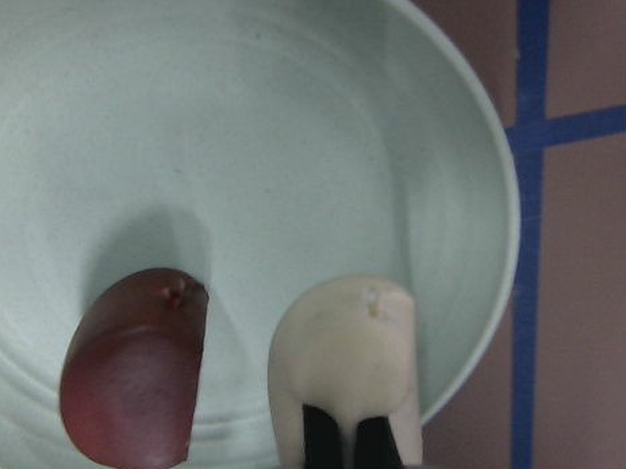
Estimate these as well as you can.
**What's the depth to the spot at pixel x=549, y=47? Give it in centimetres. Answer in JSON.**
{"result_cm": 19.0}

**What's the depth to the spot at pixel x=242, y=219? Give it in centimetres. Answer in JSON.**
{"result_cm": 20.1}

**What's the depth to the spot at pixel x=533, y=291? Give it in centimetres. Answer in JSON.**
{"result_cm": 23.6}

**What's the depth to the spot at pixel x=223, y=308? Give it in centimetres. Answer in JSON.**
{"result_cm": 21.7}

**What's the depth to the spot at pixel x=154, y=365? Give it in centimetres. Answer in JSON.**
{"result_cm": 17.7}

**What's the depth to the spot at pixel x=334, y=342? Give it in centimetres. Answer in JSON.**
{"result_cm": 16.4}

